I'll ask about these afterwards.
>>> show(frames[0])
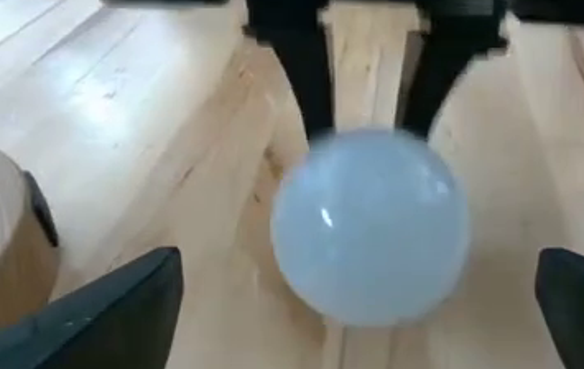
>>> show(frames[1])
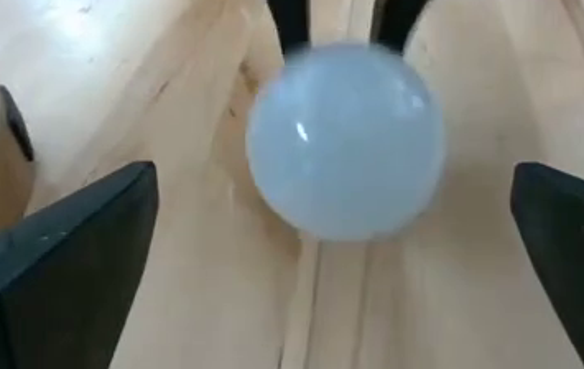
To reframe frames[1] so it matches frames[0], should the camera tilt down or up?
up

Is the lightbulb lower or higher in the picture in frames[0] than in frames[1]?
lower

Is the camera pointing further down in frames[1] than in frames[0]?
yes

